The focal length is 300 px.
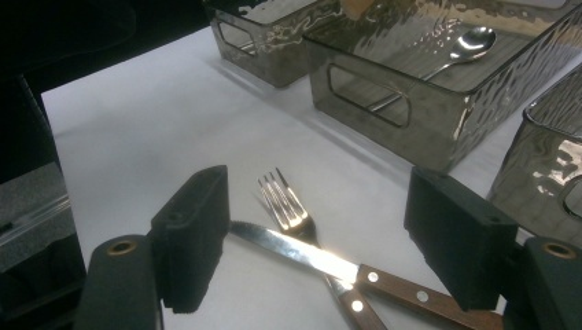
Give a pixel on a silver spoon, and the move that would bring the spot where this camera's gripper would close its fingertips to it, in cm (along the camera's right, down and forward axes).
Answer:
(467,41), offset (18.2, -13.9, 20.7)

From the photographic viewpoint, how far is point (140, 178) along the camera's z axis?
284 millimetres

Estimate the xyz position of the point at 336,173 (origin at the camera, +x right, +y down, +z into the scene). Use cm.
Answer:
(3.9, 0.7, 24.9)

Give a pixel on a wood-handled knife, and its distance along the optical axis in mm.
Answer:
[309, 255], 195 mm

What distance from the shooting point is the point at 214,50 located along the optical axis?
45.5 cm

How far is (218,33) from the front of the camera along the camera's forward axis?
0.394 metres

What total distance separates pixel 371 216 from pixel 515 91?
0.503 feet

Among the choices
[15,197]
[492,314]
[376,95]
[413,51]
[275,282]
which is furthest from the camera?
[15,197]

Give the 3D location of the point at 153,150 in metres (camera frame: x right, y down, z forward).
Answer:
(-0.143, -0.015, 0.310)

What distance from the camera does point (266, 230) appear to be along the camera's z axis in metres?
0.211

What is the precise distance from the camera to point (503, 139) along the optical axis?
0.247 m

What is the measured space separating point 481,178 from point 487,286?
18.3 centimetres

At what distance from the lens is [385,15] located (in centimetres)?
31.9

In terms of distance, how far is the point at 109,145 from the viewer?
1.080 ft

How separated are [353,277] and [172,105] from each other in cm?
29.6

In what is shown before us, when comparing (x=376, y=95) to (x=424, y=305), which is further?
(x=376, y=95)

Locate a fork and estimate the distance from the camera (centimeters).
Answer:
(283, 201), 23.8 centimeters

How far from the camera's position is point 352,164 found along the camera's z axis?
254mm

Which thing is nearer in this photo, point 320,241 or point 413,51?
point 320,241

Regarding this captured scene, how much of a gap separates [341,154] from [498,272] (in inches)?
7.74
